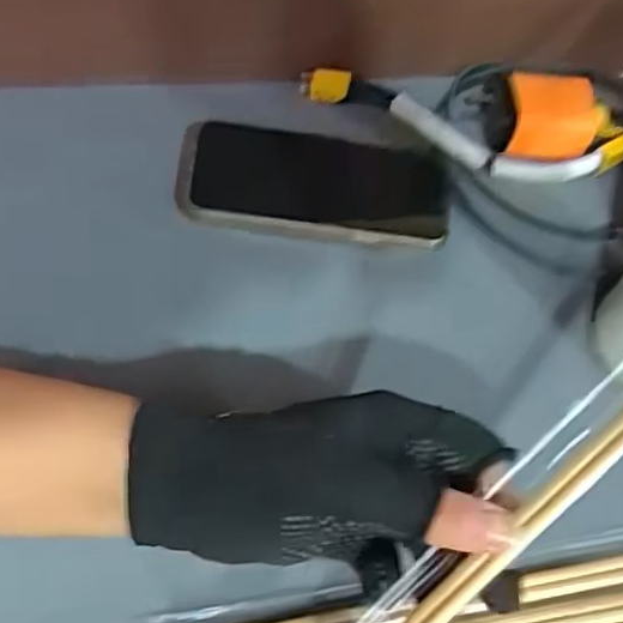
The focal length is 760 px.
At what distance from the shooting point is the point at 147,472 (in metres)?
0.262

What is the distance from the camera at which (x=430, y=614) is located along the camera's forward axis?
0.259 m

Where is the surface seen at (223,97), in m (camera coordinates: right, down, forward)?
(-0.056, -0.124, 0.485)

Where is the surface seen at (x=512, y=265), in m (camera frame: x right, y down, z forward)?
(0.111, -0.021, 0.448)

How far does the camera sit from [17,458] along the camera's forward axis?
0.266 metres

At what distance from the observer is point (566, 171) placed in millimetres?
480

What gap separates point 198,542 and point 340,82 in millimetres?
319

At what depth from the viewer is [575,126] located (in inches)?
19.47

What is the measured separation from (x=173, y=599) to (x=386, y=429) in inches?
4.68

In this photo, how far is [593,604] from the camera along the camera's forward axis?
1.094ft

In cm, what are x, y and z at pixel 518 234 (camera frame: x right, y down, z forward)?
(11.8, -4.0, 46.5)

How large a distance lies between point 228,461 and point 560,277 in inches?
10.53

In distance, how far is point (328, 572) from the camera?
0.325 metres

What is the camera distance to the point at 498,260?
445mm

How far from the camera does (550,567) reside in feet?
1.121

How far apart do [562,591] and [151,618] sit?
184 mm
